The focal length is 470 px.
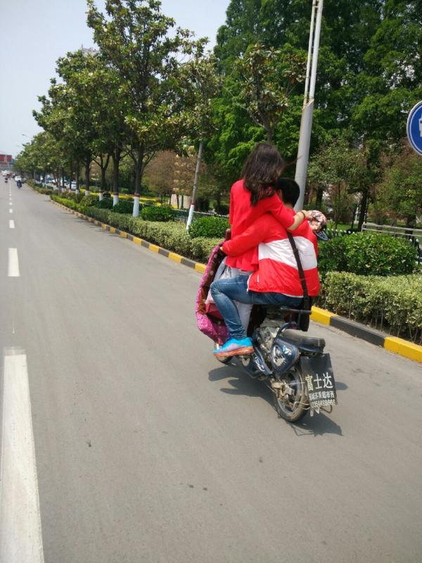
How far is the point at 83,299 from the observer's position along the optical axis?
6715 millimetres

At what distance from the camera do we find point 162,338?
5.22 metres

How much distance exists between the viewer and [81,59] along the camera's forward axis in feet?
68.0

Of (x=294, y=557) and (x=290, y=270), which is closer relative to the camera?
(x=294, y=557)

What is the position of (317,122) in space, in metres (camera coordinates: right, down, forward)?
(5.56, -8.31, 24.75)

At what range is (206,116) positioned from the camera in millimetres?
15766

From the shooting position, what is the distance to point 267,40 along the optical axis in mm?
26781

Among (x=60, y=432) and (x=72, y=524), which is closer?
(x=72, y=524)

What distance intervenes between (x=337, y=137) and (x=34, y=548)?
24.8m

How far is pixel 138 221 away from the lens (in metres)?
16.3

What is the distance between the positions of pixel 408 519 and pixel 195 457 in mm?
1195

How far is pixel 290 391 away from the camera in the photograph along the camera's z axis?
3328mm

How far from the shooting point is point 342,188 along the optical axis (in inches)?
1023

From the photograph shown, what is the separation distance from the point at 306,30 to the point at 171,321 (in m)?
23.3

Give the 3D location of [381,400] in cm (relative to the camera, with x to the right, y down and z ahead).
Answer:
(141, 98, 391)

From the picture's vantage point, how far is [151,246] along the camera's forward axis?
45.9 ft

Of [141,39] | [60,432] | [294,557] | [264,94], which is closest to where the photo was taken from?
[294,557]

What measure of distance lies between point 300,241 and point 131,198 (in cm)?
4151

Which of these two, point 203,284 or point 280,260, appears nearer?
point 280,260

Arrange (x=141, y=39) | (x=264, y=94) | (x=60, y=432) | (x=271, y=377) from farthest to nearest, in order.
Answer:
(x=141, y=39), (x=264, y=94), (x=271, y=377), (x=60, y=432)

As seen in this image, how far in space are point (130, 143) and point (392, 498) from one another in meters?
18.4

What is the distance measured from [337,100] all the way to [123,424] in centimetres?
2532

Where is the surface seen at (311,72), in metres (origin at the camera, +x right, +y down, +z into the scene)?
(1.93, -4.01, 9.09)
